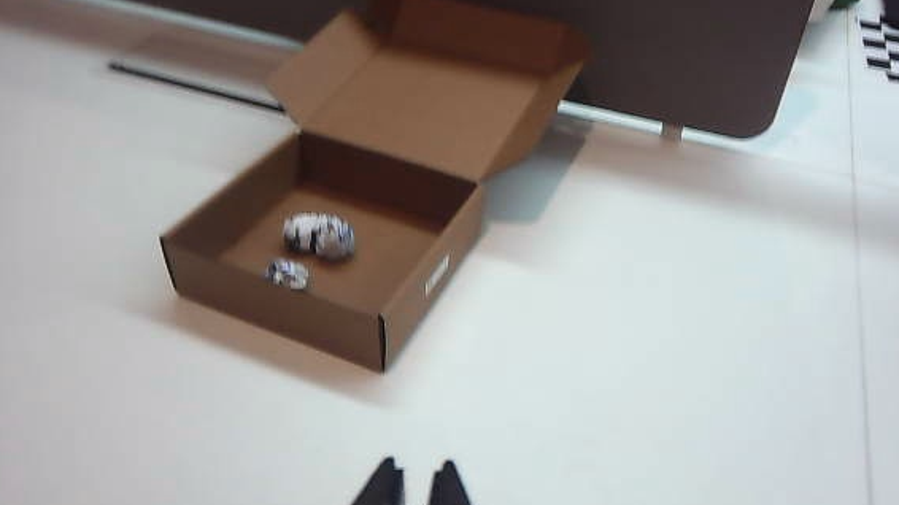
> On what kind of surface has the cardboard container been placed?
A plain white tabletop
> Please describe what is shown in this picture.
An open brown cardboard box containing crumpled-looking white objects with blue and dark markings rests on a white surface in front of a dark panel, with the tips of a gripper visible at the bottom edge.
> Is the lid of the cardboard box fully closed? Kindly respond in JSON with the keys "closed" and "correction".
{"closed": false, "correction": "The lid of the cardboard box is open and raised at the back."}
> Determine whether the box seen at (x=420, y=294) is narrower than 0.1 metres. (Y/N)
N.
